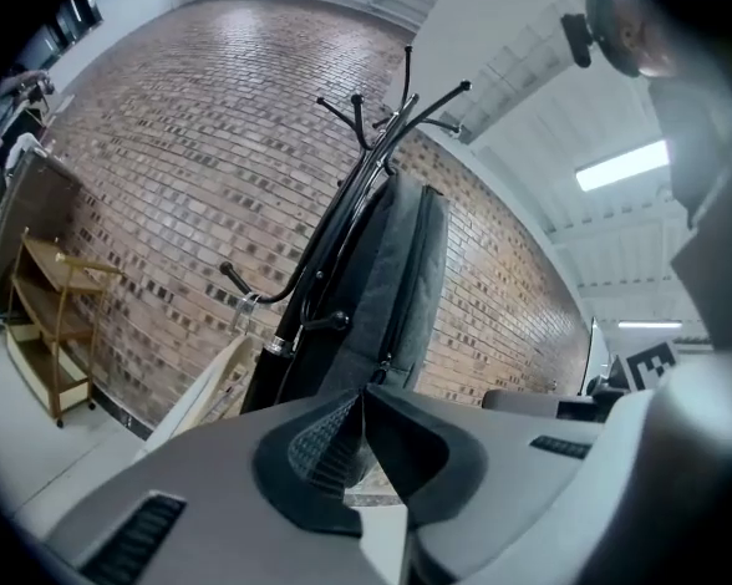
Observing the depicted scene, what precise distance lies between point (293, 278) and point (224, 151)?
1057 millimetres

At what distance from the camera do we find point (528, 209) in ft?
5.237

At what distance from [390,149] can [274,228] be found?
2.164 feet

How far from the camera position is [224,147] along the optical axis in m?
0.717

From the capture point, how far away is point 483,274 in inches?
47.97

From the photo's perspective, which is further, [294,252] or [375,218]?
[294,252]

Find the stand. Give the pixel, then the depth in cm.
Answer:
(333, 243), 29.4 cm

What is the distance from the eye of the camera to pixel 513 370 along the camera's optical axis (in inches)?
51.84

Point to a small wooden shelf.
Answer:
[49,316]

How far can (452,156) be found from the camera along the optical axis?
1.220 meters

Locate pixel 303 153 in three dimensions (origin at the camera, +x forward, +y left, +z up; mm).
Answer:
(858, 334, 754)

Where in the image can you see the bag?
[389, 306]

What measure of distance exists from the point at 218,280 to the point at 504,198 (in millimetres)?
2201

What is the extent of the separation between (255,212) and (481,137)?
5.801 feet

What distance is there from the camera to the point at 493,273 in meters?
1.260

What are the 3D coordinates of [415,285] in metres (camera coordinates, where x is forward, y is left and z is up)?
(0.185, -0.049, 0.007)

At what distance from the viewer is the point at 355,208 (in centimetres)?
31.5

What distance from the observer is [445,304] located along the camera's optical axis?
1085 mm

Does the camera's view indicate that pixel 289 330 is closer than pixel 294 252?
Yes

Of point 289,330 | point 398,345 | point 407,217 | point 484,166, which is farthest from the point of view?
point 484,166
